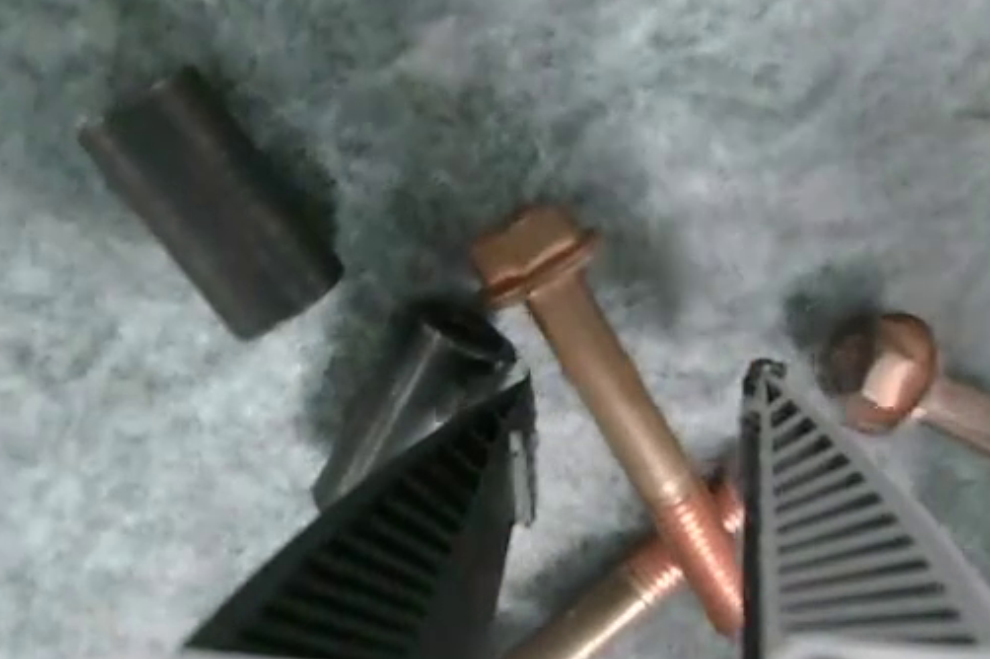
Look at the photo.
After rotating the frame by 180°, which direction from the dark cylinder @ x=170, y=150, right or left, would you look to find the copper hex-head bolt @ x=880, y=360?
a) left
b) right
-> a
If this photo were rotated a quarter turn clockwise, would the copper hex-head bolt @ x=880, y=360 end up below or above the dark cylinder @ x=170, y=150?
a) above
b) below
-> b
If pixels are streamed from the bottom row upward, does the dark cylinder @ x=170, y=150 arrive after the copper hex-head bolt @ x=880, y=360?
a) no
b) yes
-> b
